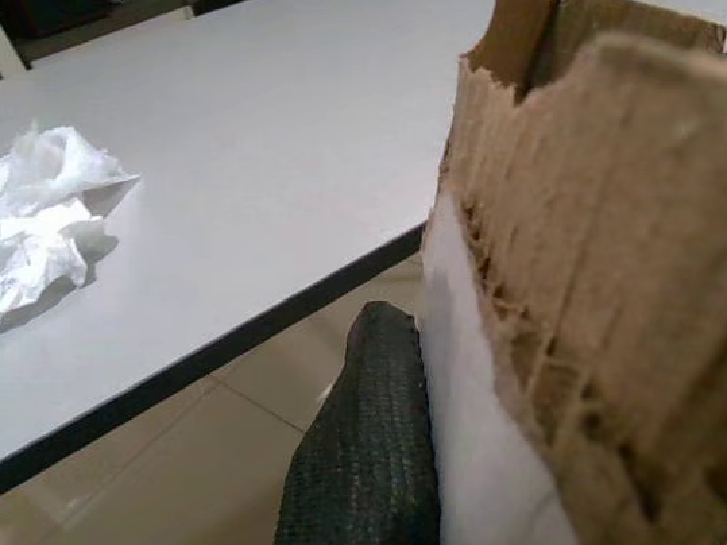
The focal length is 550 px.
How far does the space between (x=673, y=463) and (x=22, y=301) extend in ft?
0.990

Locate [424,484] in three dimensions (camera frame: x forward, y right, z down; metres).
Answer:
(0.063, 0.007, 0.025)

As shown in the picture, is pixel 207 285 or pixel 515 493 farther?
pixel 207 285

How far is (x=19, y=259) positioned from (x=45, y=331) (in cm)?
4.1

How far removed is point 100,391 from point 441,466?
8.17 inches

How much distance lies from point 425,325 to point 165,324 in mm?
209

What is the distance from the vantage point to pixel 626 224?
0.158 ft

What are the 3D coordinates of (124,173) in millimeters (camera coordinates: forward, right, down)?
(396, -172, -71)

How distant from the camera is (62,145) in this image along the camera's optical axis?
1.190 feet

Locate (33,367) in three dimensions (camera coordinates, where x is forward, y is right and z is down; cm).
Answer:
(25.0, -15.1, 4.4)

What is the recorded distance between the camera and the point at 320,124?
16.04 inches

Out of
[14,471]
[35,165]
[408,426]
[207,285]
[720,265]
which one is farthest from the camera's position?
[35,165]

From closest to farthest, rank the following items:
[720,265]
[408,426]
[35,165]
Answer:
[720,265] < [408,426] < [35,165]

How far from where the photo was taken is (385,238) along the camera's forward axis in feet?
0.914

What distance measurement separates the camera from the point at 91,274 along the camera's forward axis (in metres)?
0.302

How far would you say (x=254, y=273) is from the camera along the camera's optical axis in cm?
27.7

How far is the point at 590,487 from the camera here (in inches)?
2.13

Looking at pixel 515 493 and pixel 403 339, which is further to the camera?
pixel 403 339

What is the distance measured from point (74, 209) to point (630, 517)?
33.4 centimetres

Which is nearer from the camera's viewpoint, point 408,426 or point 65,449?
point 408,426

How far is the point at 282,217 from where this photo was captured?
1.028ft

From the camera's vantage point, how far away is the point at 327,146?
376 millimetres

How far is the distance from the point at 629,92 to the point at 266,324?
8.85 inches
